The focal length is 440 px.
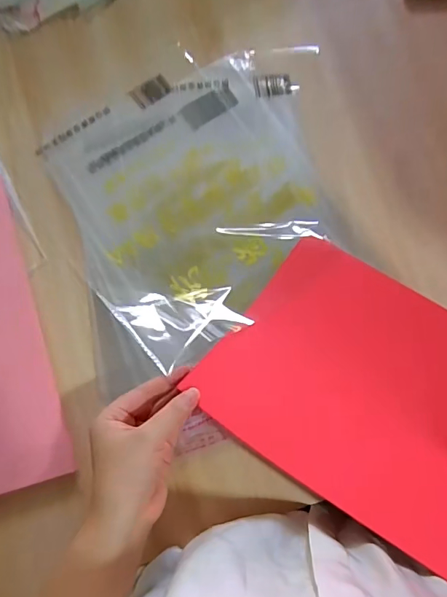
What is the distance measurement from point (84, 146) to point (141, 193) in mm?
76

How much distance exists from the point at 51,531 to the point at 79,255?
0.866ft

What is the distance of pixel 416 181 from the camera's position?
1.544 ft

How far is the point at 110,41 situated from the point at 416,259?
0.392 meters

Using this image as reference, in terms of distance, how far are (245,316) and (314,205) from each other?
13.9 cm

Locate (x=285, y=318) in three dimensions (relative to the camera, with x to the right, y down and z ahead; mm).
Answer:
(61, 21, 430)

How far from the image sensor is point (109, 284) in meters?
0.454

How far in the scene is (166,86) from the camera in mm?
517

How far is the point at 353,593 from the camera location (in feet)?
0.809

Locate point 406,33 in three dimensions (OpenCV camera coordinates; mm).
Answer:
(204, -284, 522)

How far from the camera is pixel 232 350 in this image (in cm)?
40.8

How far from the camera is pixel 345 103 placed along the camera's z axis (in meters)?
0.499

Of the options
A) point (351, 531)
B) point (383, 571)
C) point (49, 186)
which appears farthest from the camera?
point (49, 186)

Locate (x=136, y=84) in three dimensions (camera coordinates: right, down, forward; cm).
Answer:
(-8.6, -21.5, 51.9)

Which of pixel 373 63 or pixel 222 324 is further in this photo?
pixel 373 63

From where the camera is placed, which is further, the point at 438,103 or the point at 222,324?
the point at 438,103

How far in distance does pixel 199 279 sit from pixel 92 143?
0.593ft

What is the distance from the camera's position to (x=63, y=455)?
40.8 cm

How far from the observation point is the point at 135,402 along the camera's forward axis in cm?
36.8

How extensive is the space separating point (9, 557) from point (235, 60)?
54.7cm

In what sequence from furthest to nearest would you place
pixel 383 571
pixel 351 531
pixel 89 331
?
pixel 89 331 > pixel 351 531 > pixel 383 571

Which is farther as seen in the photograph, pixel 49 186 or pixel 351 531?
pixel 49 186

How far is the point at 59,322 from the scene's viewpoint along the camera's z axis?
0.451 m
